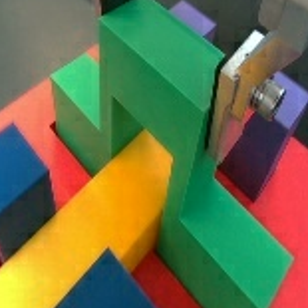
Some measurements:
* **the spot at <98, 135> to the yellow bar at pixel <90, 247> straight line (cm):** 5.0
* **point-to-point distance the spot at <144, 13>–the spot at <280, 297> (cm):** 14.2
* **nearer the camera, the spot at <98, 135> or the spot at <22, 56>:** spot at <98, 135>
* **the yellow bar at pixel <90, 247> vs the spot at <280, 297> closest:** yellow bar at pixel <90, 247>
